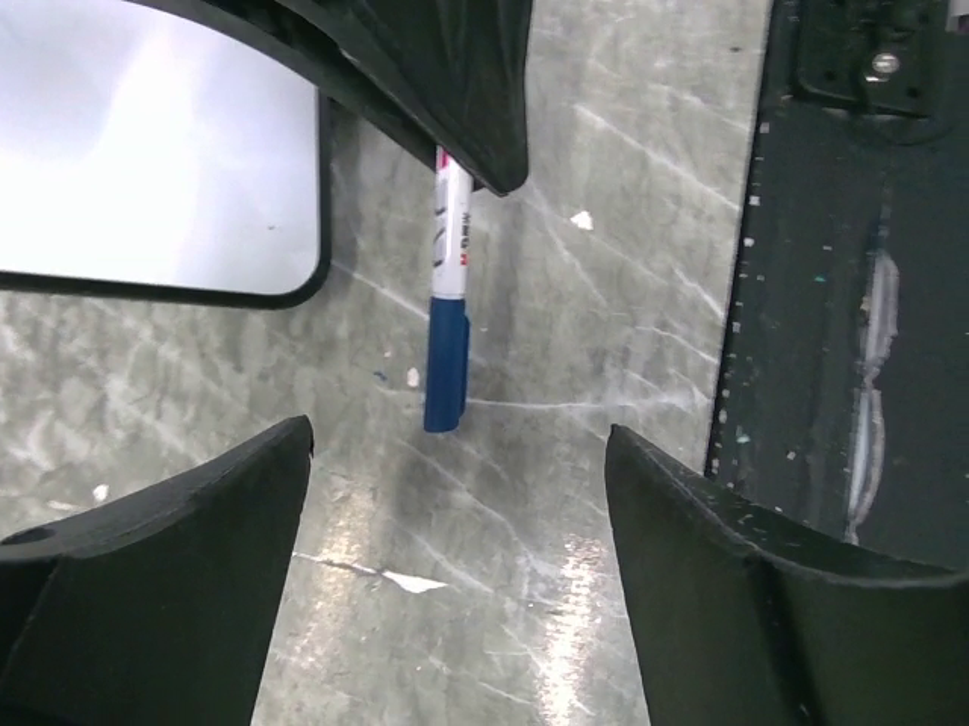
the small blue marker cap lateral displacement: Left 0.5cm
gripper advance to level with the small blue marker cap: 3.7cm
